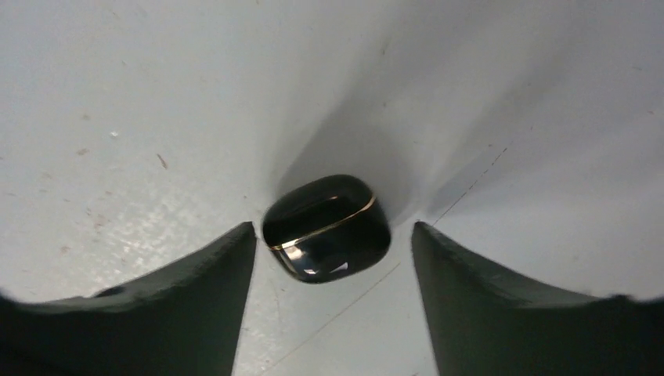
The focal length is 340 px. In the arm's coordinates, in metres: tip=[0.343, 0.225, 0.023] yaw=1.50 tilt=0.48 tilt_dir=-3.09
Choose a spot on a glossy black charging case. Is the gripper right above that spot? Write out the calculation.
Glossy black charging case: pixel (326, 227)
Going straight down, the gripper lands at: (333, 228)
Error right in the image ≈ -0.002 m
Error up in the image ≈ 0.010 m
Image right, in the arm's axes = (cos(yaw), sin(yaw)) = (cos(1.50), sin(1.50)) = (0.071, 0.997)
Image up, in the arm's axes = (-sin(yaw), cos(yaw)) = (-0.997, 0.071)
Move = error right * image right + error up * image up = -0.002 * (0.071, 0.997) + 0.010 * (-0.997, 0.071) = (-0.010, -0.001) m
Goal = tip + move = (0.343, 0.225) + (-0.010, -0.001) = (0.333, 0.224) m
Length of the move = sqrt((-0.010)^2 + (-0.001)^2) = 0.010 m
Lined up (within 0.02 m)? 0.010 < 0.02, so yes
